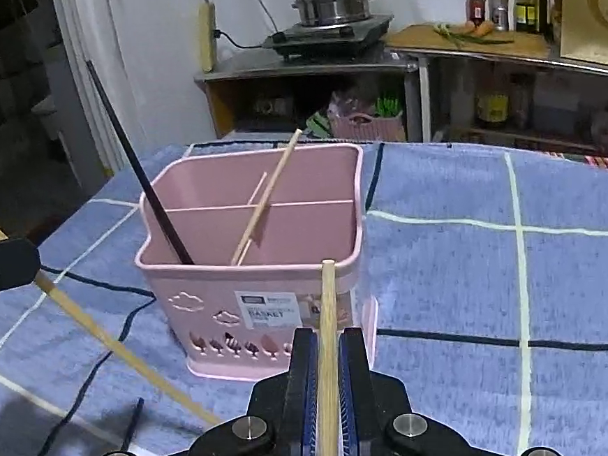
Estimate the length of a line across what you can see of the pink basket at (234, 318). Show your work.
Physical size ≈ 16.9 cm
Edges: (248, 151), (248, 380)
Apparent size = 380 − 151 = 229 px
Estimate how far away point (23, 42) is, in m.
2.346
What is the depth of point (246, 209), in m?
0.276
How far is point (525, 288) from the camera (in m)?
0.339
